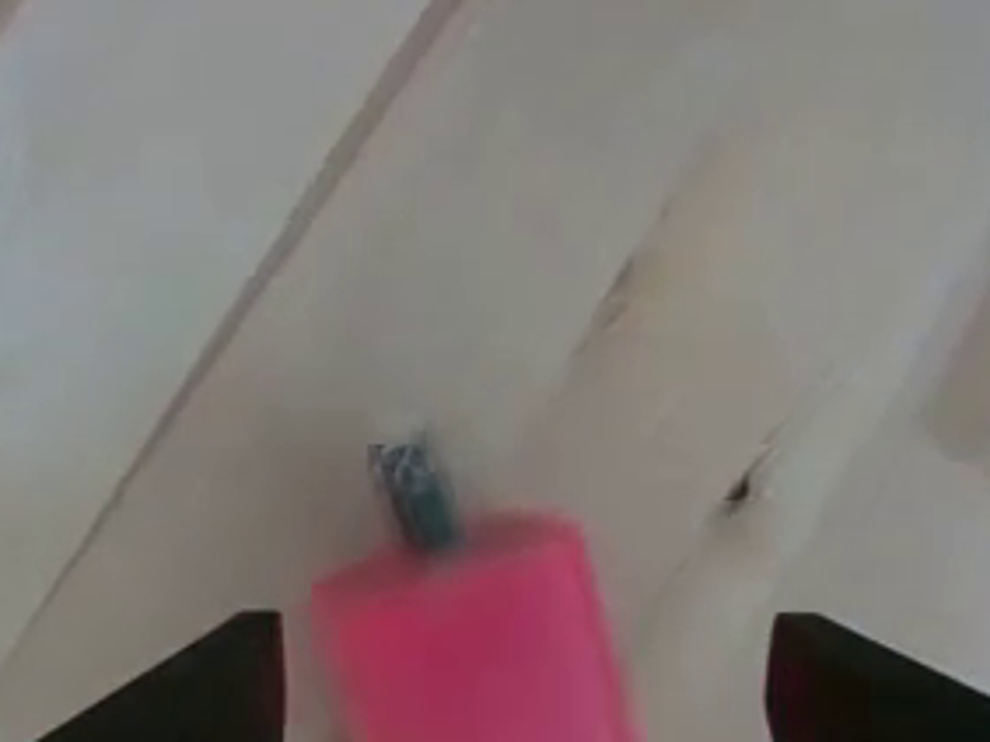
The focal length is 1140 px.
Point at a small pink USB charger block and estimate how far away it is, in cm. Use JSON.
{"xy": [481, 708], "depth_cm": 13.3}
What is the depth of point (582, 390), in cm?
16.3
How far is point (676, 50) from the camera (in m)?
0.162
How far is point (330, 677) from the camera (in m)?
0.159
